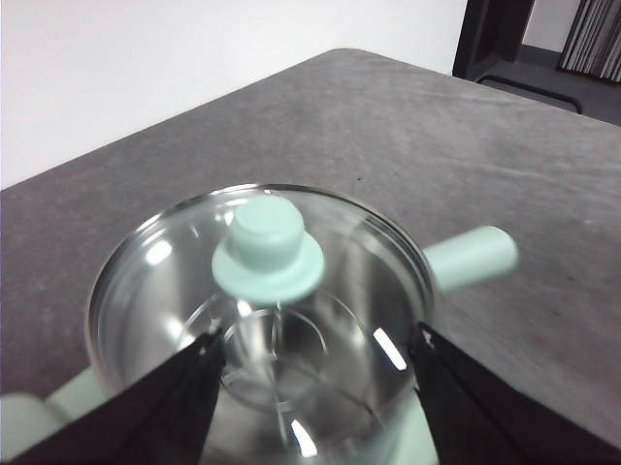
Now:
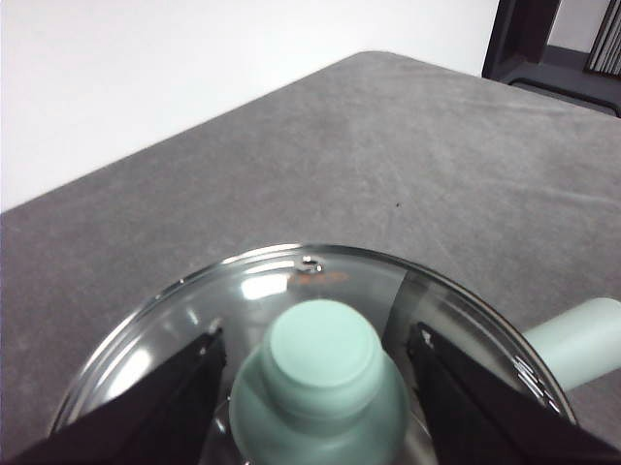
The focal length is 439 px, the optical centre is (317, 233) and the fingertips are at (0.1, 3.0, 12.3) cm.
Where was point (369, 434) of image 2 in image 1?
[297, 273]
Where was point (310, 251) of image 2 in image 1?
[270, 188]
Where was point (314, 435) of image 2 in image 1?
[263, 271]
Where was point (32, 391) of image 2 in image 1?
[51, 320]
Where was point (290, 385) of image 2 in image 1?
[247, 234]
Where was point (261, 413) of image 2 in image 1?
[233, 264]
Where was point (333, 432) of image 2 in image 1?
[274, 267]
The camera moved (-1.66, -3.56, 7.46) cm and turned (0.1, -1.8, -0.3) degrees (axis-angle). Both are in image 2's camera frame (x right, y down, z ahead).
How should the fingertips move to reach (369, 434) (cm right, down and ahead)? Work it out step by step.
Match in image 1: (297, 273)
Lens distortion: small
Corrected for the turn = (297, 273) rotated by (-0.1, 1.8, 0.3) degrees = (311, 274)
Disparity in y = 274 - 434 = -160 px
Pixels from centre = 274 - 233 = 41 px
Depth = (focal length × move down - pixels from centre × move ahead) / disparity = (439 × (-3.56) - 41 × 7.46) / (-160) = (-1562.84 - 305.86) / (-160) = -1868.7 / (-160) = 11.7 cm
Right of the camera = (x - centre x) × depth / focal length = (369 - 317) × 11.7 / 439 = 1.4 cm
Down from the camera = (y - centre y) × depth / focal length = (434 - 233) × 11.7 / 439 = 5.4 cm
Offset = (right, down, depth) - fingertips = (1.4, 5.4, 11.7) - (0.1, 3.0, 12.3) = (1.3, 2.4, -0.6) cm
Would closing now pinch that exact spot? no
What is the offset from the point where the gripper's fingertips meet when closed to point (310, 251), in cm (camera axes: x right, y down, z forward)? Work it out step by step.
Match in image 1: (270, 188)
Lens distortion: small
Corrected for the turn = (270, 188) rotated by (-0.1, 1.8, 0.3) degrees = (284, 189)
Disparity in y = 189 - 251 = -62 px
Pixels from centre = 189 - 233 = -44 px
Depth = (focal length × move down - pixels from centre × move ahead) / disparity = (439 × (-3.56) - (-44) × 7.46) / (-62) = (-1562.84 - (-328.24)) / (-62) = -1234.6 / (-62) = 19.9 cm
Right of the camera = (x - centre x) × depth / focal length = (310 - 317) × 19.9 / 439 = -0.3 cm
Down from the camera = (y - centre y) × depth / focal length = (251 - 233) × 19.9 / 439 = 0.8 cm
Offset = (right, down, depth) - fingertips = (-0.3, 0.8, 19.9) - (0.1, 3.0, 12.3) = (-0.4, -2.2, 7.6) cm
Would closing now pinch that exact spot? no
